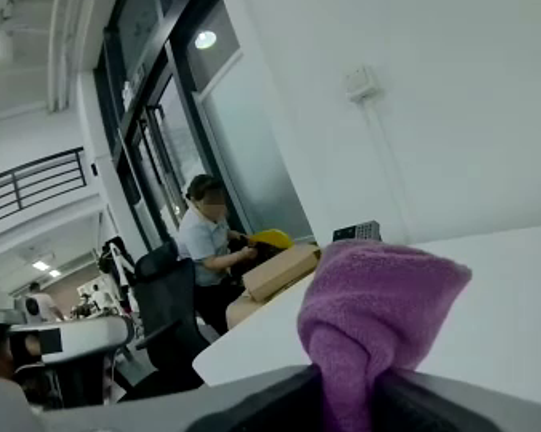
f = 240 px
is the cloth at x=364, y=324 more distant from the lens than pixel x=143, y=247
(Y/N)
N
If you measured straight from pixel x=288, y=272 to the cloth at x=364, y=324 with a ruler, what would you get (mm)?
740 mm
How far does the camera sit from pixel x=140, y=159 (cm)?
321.3 cm
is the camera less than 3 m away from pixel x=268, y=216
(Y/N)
Y
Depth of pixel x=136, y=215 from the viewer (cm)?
399.8 cm
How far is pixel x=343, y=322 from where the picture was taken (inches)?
3.5 in
